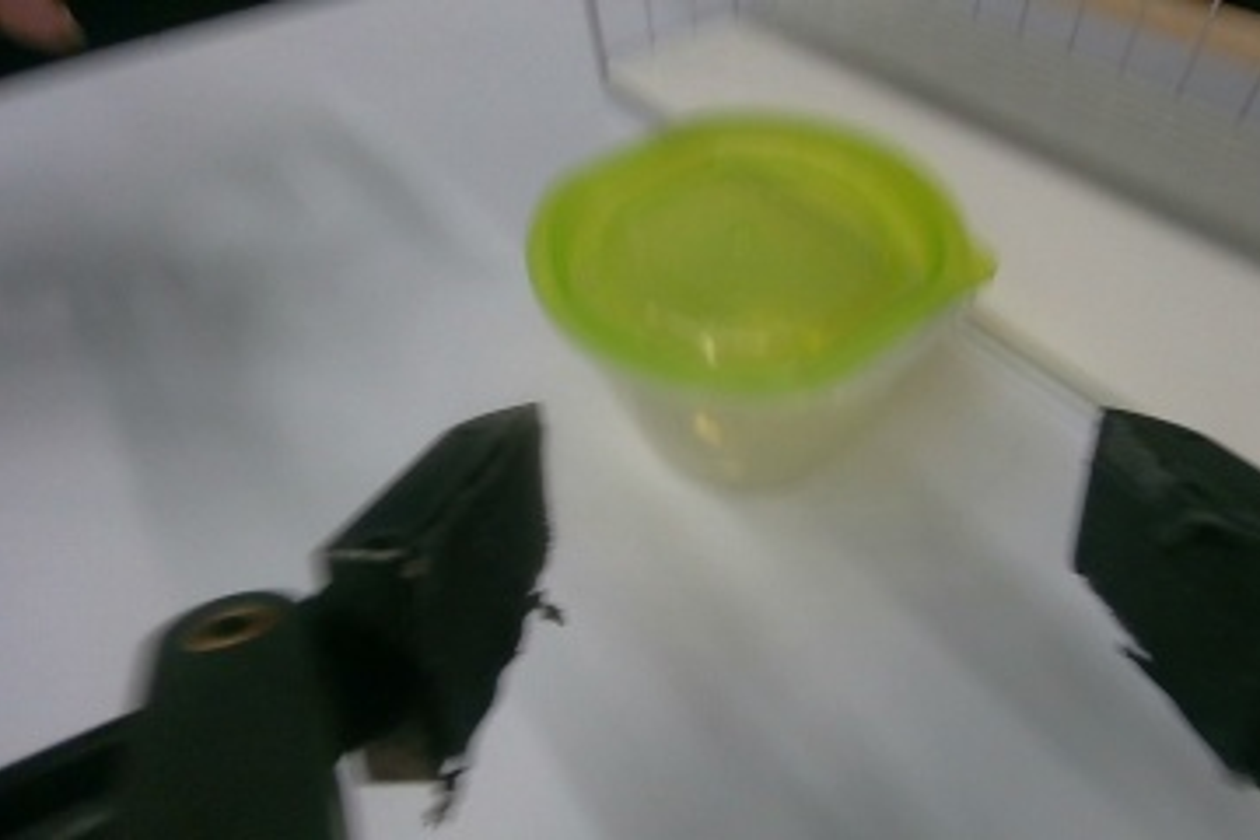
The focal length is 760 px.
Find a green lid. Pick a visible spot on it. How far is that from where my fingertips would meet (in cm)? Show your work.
Where the fingertips would meet: pixel (797, 463), depth ≈ 11.2 cm
Green lid: pixel (750, 246), depth ≈ 20.2 cm
Forward = object depth − fingertip depth = 20.2 − 11.2 = 9.0 cm
Right of the fingertips ≈ -0.5 cm
Down from the fingertips ≈ -5.2 cm
Distance = √(forward² + right² + down²) = √(9.0² + (-0.5)² + (-5.2)²) = 10.4 cm
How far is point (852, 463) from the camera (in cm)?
21.6
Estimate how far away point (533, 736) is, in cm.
17.2
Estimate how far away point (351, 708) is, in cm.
6.6
